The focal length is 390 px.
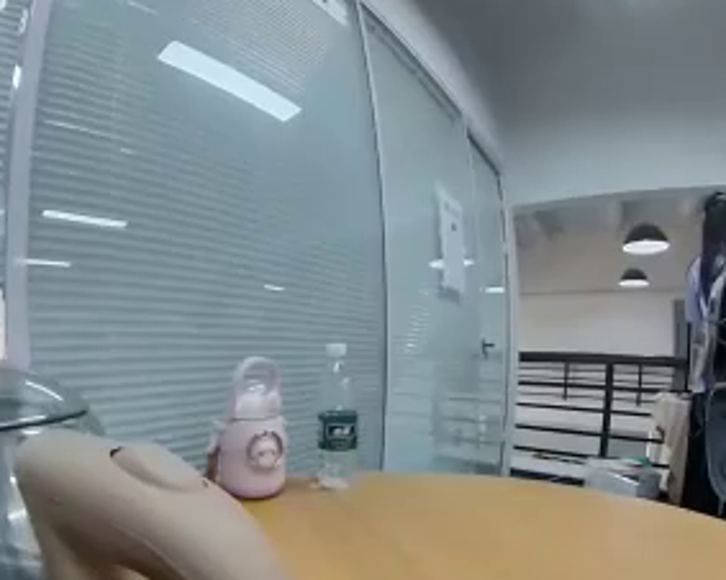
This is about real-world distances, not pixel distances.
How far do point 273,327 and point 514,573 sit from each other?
2.320 ft

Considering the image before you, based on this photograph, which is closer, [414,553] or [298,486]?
[414,553]

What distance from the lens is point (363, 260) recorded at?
1.263 meters

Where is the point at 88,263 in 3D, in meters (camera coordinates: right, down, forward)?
(-0.440, -0.068, 0.544)

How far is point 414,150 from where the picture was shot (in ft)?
5.644

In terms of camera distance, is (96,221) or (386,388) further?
(386,388)

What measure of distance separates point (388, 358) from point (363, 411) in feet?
0.734

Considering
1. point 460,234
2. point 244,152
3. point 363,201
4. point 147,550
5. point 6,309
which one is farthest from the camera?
point 460,234

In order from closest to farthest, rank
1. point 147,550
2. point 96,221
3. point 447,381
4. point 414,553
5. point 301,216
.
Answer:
point 147,550
point 414,553
point 96,221
point 301,216
point 447,381

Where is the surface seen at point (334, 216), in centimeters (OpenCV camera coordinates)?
(-7.6, -21.1, 116.2)

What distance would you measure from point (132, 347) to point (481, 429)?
2.235 m

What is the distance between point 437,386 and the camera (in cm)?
172.7

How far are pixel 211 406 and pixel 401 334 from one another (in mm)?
844

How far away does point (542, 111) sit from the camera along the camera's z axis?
330.0 centimetres

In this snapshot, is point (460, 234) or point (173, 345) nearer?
point (173, 345)

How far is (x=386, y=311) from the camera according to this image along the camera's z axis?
4.448ft

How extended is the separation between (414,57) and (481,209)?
0.985 m

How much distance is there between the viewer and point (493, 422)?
8.609 feet

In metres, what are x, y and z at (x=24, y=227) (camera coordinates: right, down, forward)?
(-0.487, -0.129, 0.448)

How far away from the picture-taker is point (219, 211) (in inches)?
31.65

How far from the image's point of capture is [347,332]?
115.9 centimetres

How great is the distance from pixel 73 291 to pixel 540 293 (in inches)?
276.60

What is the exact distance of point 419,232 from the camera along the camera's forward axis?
5.410 feet
